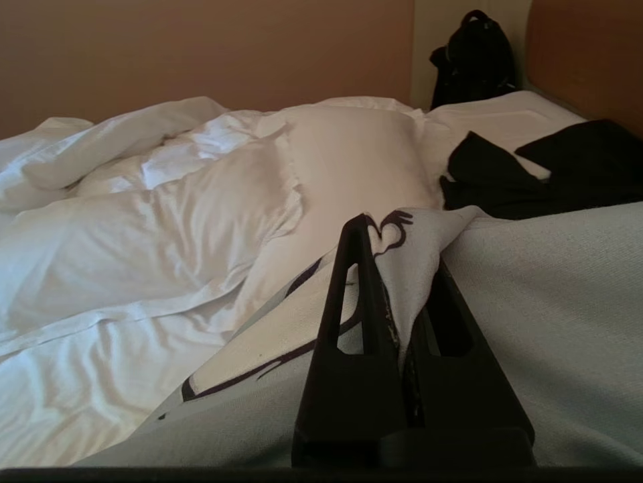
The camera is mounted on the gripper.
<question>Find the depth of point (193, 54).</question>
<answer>2202 millimetres.</answer>
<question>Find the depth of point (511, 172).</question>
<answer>979 millimetres.</answer>
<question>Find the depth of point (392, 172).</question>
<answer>897 millimetres.</answer>
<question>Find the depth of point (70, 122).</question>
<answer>1797 millimetres.</answer>
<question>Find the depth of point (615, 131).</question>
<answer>992 millimetres.</answer>
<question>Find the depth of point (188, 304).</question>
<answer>890 millimetres.</answer>
